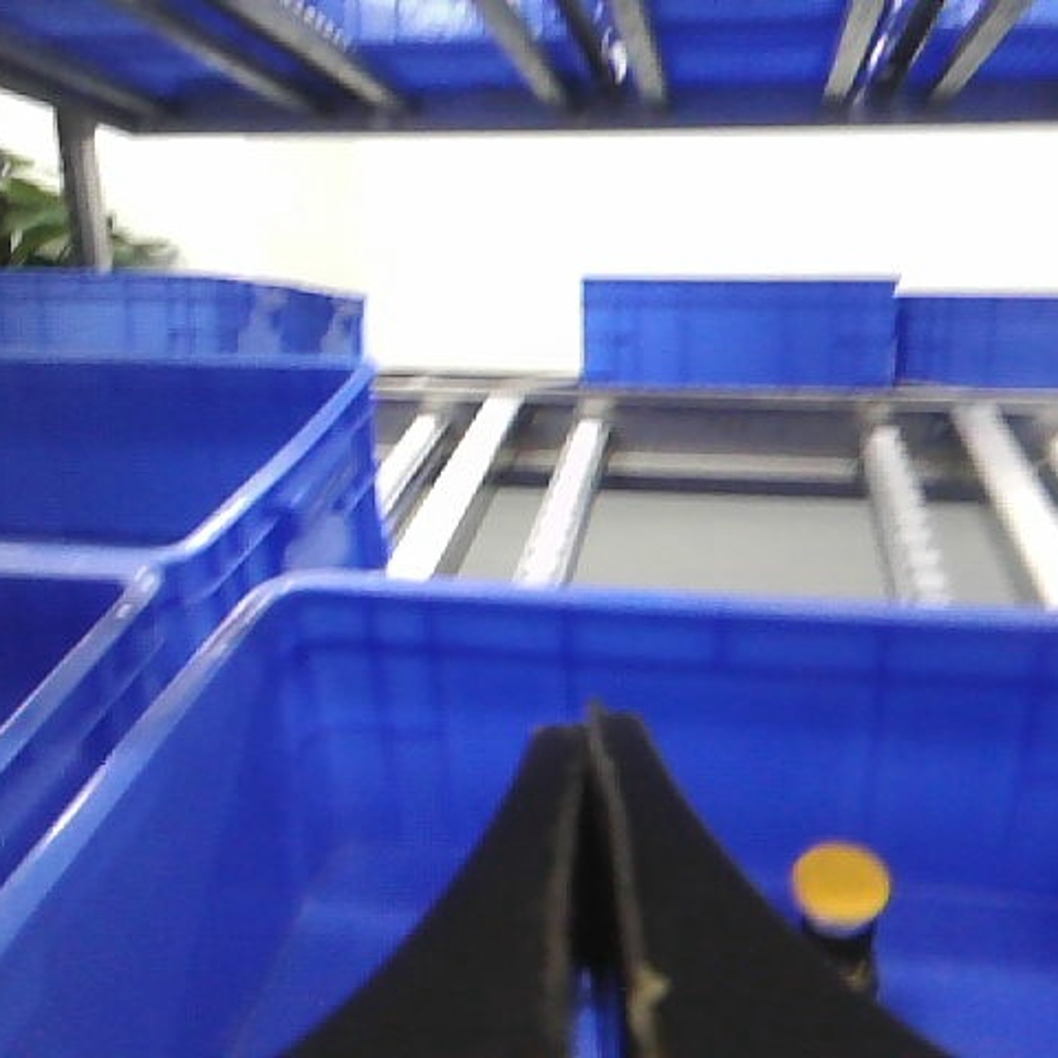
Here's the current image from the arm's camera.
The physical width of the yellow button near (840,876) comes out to 4 cm.
